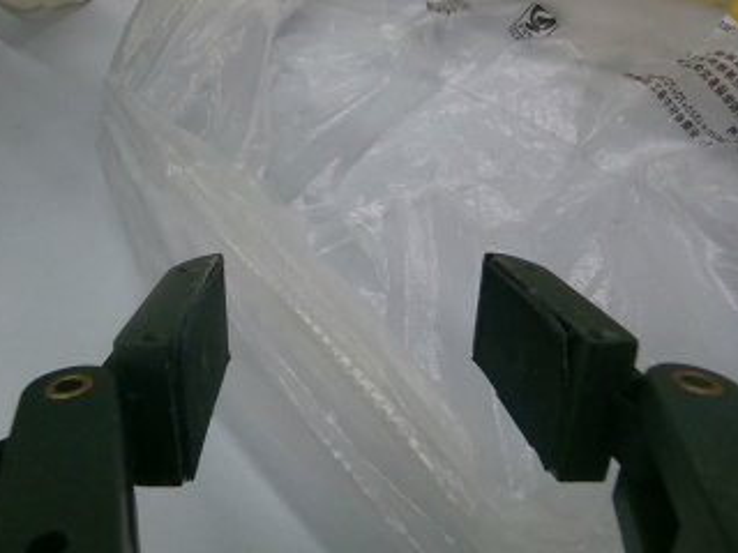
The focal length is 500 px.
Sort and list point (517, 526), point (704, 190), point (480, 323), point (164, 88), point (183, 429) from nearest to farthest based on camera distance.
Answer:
point (183, 429)
point (480, 323)
point (517, 526)
point (704, 190)
point (164, 88)

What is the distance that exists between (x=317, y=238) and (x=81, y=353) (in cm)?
9.9

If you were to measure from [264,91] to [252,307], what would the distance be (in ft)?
0.383

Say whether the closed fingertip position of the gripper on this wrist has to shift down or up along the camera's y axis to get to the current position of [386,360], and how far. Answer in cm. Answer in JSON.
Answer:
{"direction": "down", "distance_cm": 2.1}

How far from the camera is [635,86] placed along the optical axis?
0.195 meters

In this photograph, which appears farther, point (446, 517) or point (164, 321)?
point (446, 517)

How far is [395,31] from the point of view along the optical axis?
9.58 inches

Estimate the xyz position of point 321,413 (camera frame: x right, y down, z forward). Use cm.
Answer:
(-1.5, 4.4, 15.8)

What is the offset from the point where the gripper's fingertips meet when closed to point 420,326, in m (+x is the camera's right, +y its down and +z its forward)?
(0.018, 0.010, 0.054)

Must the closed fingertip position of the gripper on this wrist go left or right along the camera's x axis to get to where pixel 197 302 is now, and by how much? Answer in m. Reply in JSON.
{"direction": "left", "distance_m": 0.026}

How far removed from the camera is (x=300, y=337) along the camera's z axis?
0.566 ft

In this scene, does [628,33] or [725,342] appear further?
[628,33]

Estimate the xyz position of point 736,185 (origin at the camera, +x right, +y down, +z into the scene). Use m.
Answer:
(0.120, -0.030, 0.175)

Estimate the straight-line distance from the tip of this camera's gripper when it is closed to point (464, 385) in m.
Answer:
0.059

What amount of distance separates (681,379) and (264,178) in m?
0.174

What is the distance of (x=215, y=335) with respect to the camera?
91 millimetres

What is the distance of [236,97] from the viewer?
239 millimetres

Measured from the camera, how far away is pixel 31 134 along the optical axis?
0.824 ft

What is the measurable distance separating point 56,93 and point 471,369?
0.879 feet

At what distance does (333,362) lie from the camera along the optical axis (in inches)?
6.55

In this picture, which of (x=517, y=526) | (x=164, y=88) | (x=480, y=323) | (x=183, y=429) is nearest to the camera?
(x=183, y=429)

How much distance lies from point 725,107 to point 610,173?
0.045m

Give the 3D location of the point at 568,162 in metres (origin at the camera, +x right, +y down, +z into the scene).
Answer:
(0.072, -0.042, 0.190)

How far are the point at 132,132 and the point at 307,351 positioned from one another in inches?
6.03

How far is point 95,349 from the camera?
180 mm

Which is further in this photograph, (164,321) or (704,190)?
(704,190)

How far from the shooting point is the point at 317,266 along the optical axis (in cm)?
18.6
